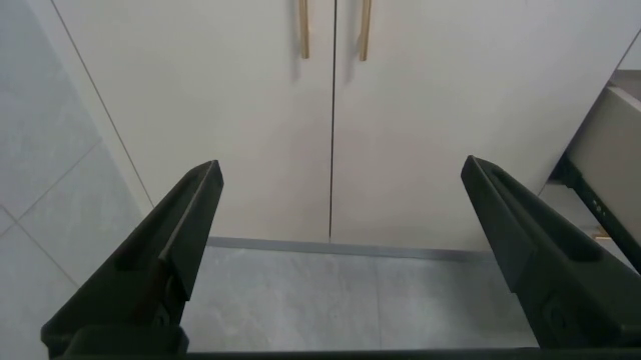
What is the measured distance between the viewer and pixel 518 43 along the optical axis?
0.428 metres

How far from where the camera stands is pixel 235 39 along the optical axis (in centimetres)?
44.9

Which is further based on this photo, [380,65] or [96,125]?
[96,125]

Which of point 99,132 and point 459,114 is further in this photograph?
point 99,132

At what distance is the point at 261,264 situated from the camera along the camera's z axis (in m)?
0.844

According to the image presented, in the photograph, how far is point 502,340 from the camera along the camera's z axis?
0.698 m

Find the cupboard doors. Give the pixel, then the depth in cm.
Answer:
(327, 100), 50.4 cm

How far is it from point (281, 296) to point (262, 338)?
105mm

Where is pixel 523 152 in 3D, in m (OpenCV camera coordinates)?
(0.355, -0.051, 0.550)

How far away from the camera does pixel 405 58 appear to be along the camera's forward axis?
17.77 inches

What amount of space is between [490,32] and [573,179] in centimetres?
32.1

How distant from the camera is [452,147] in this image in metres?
0.552

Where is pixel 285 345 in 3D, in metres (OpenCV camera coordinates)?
(-0.066, 0.354, 0.699)

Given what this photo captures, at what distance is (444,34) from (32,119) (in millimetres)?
604

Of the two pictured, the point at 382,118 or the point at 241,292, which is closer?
the point at 382,118

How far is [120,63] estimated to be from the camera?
19.23 inches

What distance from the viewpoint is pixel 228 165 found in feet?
2.011

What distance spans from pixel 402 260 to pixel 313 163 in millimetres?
425
